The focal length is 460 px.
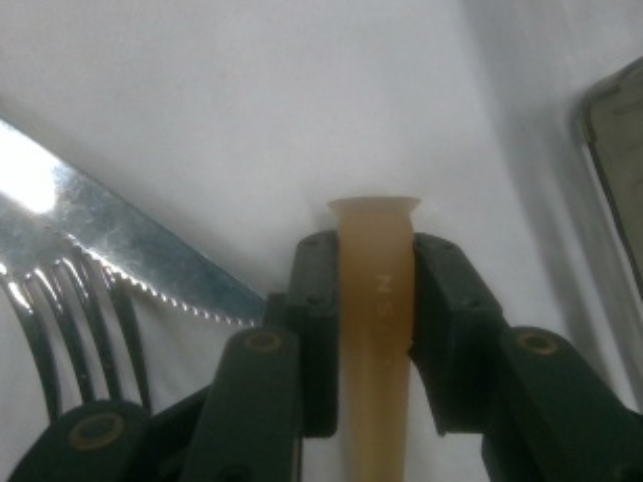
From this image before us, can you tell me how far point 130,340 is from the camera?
10.6 cm

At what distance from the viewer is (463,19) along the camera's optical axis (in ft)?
0.39

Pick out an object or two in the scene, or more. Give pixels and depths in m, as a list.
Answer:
- tan spoon [375, 302]: 0.084 m
- knife [70, 233]: 0.103 m

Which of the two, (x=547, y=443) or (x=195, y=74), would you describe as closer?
(x=547, y=443)

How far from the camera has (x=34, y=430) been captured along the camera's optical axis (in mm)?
104

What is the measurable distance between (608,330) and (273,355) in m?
0.10

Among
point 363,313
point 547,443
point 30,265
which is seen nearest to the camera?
point 547,443

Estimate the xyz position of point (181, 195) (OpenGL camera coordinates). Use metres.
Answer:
(-0.033, 0.011, -0.110)

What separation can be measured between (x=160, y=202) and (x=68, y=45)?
0.141 feet

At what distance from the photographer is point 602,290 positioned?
0.394 feet

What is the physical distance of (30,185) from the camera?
0.10m

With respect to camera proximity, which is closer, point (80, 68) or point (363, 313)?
point (363, 313)

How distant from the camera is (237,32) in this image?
11.3cm

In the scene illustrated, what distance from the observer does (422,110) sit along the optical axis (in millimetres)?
117

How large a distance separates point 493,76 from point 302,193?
0.06 meters

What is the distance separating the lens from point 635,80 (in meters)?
0.10

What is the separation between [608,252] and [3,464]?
0.515 feet

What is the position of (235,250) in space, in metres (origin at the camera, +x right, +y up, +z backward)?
(-0.021, -0.002, -0.111)
